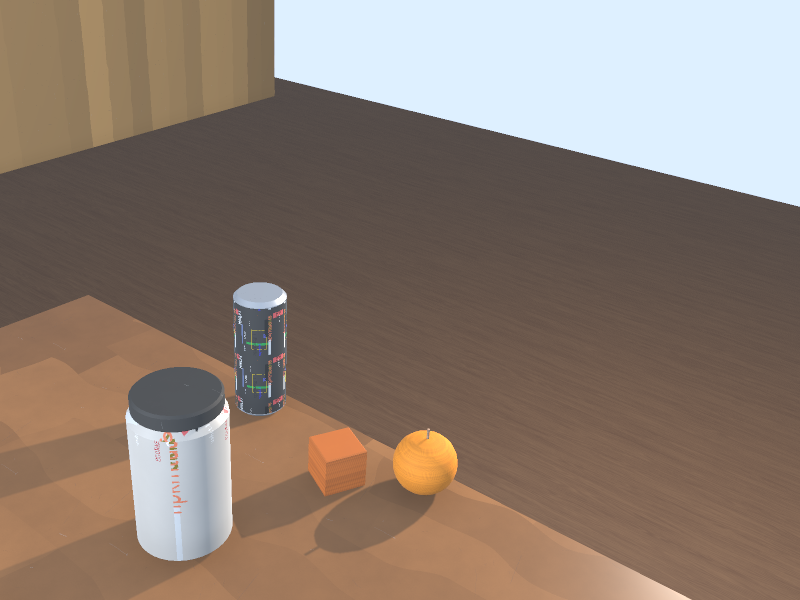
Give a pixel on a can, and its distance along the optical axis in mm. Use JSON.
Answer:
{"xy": [260, 348], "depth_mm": 806}

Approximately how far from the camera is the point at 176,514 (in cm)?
63.2

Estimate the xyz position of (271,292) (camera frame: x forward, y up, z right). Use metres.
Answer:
(0.808, 0.007, -0.128)

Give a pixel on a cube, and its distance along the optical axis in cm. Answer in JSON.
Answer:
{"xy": [337, 461], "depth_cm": 73.0}

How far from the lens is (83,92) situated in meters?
4.39

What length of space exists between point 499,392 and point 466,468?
41.8 centimetres

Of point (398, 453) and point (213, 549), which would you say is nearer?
point (213, 549)

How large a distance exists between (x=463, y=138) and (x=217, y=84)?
5.453ft

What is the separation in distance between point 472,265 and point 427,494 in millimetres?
2781

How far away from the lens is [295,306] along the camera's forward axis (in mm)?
3035

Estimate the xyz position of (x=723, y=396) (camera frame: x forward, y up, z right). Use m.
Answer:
(2.687, -0.320, 1.074)

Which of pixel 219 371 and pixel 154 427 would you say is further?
pixel 219 371

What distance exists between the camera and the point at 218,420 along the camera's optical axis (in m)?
0.62

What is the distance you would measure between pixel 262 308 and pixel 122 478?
20.2cm

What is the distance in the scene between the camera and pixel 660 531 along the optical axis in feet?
6.83

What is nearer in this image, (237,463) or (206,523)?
(206,523)

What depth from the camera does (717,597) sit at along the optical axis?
74.61 inches

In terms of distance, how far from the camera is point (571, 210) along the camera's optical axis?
4198 mm

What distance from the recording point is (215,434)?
620mm
